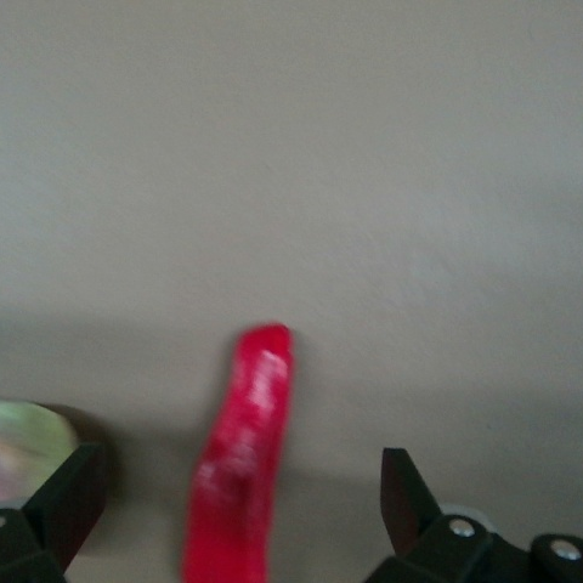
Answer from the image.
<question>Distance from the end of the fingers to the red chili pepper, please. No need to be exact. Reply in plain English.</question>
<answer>Roughly 44 millimeters.</answer>
